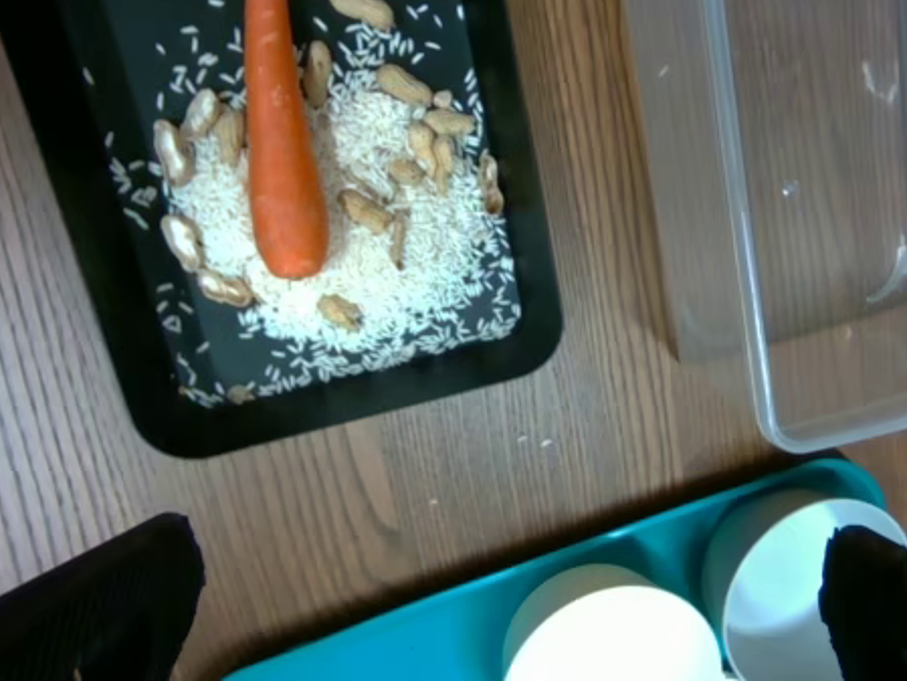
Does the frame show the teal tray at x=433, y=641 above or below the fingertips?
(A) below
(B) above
A
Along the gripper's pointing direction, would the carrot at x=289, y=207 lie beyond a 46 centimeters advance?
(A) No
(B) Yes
A
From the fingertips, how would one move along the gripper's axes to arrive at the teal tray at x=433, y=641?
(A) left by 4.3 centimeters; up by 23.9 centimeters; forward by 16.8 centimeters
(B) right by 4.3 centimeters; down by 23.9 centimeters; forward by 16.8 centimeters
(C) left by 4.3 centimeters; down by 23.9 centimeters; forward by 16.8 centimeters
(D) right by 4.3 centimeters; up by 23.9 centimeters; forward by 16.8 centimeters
C
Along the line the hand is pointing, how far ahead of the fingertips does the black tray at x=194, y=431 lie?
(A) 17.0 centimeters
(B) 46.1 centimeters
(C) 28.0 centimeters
A
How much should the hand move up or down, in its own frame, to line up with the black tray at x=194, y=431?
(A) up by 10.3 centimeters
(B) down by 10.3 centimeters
B
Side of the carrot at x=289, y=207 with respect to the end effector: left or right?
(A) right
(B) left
B
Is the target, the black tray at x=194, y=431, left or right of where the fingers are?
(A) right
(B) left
B
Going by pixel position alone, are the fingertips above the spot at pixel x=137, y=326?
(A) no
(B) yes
A
